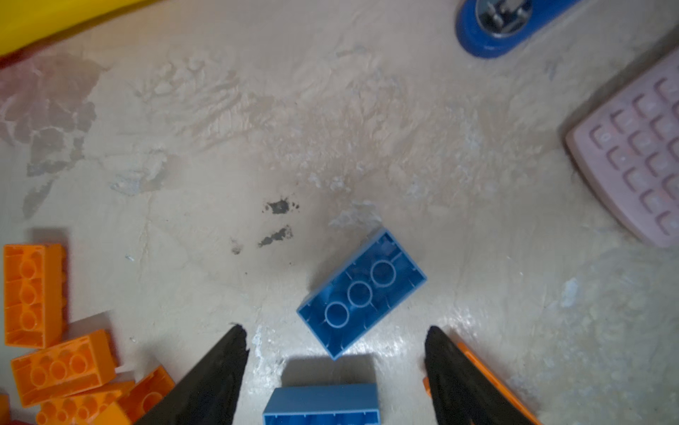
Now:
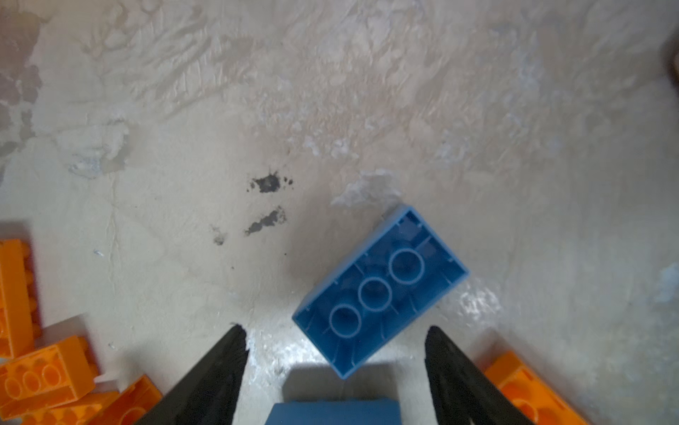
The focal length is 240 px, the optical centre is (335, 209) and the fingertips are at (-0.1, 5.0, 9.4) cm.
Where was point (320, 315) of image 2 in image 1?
[318, 310]
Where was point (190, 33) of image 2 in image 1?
[224, 89]
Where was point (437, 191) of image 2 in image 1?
[408, 219]
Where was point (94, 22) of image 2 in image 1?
[146, 74]
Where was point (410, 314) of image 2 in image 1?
[385, 309]
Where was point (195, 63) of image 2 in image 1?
[227, 112]
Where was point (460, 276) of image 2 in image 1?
[421, 281]
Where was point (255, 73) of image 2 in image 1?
[274, 123]
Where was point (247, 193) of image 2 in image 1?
[262, 213]
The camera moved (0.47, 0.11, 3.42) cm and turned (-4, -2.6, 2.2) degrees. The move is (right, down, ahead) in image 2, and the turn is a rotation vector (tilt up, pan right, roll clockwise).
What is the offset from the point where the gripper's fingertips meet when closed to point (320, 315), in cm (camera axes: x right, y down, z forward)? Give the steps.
Same point in image 1: (318, 310)
Lens distortion: small
Corrected for the turn = (318, 310) rotated by (4, 2.6, -2.2) degrees = (333, 291)
Shift in y = 291 - 315 = -24 px
Pixels from centre = 291 - 209 = 82 px
Depth = (focal length * move down - pixels from centre * move ahead) / shift = (240 * 0.11 - 82 * 3.42) / (-24) = (26.4 - 280.44) / (-24) = -254.04 / (-24) = 10.6 cm
Right of the camera: about -0.6 cm
Down from the camera: about 4.4 cm
Offset = (right, down, depth) - fingertips = (-0.6, 4.4, 10.6) - (-0.1, 5.0, 9.4) = (-0.5, -0.6, 1.2) cm
Between the fingers? maybe
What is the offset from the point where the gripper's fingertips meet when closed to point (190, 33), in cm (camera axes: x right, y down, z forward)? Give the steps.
Same point in image 1: (224, 89)
Lens distortion: small
Corrected for the turn = (224, 89) rotated by (4, 2.6, -2.2) degrees = (228, 74)
Shift in y = 74 - 33 = 41 px
Pixels from centre = 74 - 209 = -135 px
Depth = (focal length * move down - pixels from centre * move ahead) / shift = (240 * 0.11 - (-135) * 3.42) / 41 = (26.4 - (-461.7)) / 41 = 488.1 / 41 = 11.9 cm
Right of the camera: about -7.2 cm
Down from the camera: about -8.2 cm
Offset = (right, down, depth) - fingertips = (-7.2, -8.2, 11.9) - (-0.1, 5.0, 9.4) = (-7.1, -13.2, 2.5) cm
Between the fingers? no
